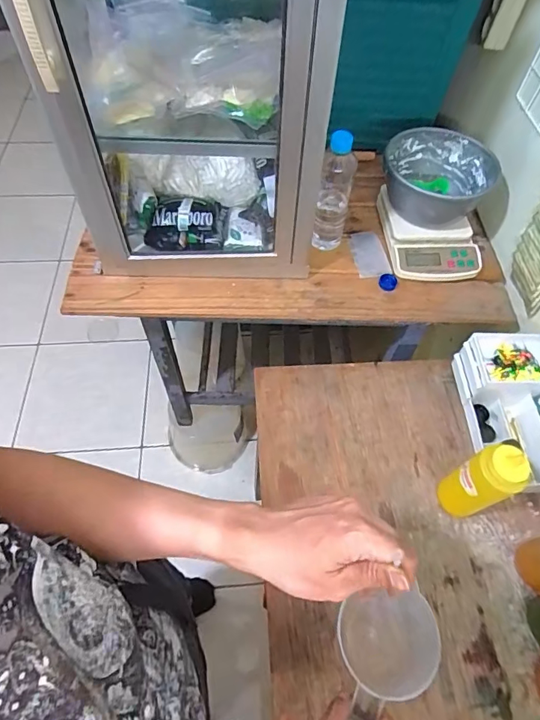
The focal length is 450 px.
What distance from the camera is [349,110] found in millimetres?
909

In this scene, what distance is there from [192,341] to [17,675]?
1.42 m

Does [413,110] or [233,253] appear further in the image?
[413,110]

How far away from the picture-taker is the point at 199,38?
1.985 ft

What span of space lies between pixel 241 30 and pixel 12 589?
0.71 m

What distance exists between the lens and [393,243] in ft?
2.62

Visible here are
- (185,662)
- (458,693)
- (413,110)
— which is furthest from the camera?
(413,110)

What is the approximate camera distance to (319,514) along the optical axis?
1.310ft

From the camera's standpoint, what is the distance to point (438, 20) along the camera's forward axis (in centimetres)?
71.2

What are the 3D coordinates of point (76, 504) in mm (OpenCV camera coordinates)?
(-155, 112, 385)

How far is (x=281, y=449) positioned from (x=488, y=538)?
325 mm

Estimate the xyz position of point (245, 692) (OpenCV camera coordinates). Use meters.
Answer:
(-0.084, 1.142, 1.764)

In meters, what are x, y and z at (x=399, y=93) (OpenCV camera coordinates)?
(0.269, -0.557, 0.871)

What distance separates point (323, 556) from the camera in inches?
14.80

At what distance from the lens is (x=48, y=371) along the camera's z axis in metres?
1.58

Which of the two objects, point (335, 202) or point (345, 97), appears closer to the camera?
point (335, 202)

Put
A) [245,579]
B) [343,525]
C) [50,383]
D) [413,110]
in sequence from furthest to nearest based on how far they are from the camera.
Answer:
1. [50,383]
2. [245,579]
3. [413,110]
4. [343,525]

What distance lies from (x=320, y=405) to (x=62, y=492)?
18.26 inches

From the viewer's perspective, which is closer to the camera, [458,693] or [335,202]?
[458,693]

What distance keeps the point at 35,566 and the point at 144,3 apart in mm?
722

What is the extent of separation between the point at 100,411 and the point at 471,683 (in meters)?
1.23

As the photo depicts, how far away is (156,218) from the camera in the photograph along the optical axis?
2.377 ft

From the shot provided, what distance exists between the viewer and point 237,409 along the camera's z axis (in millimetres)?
1328
